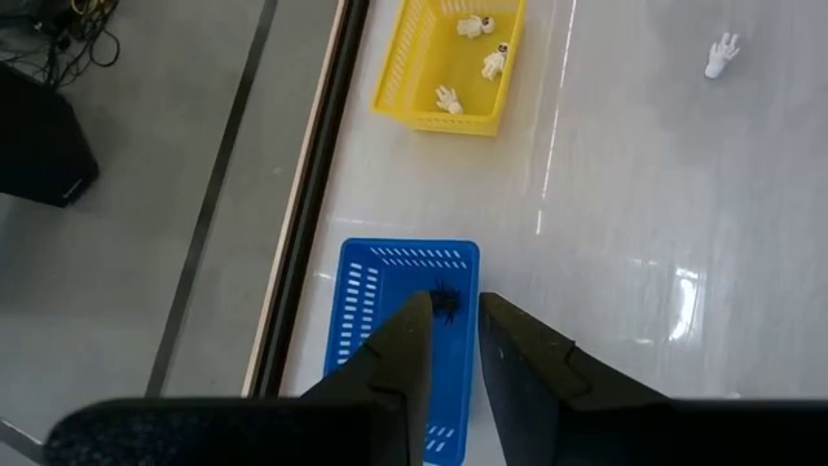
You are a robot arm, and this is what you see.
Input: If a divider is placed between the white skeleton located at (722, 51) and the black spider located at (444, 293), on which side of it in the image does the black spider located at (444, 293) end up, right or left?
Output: left
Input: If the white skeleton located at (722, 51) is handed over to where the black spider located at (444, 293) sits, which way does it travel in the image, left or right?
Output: left
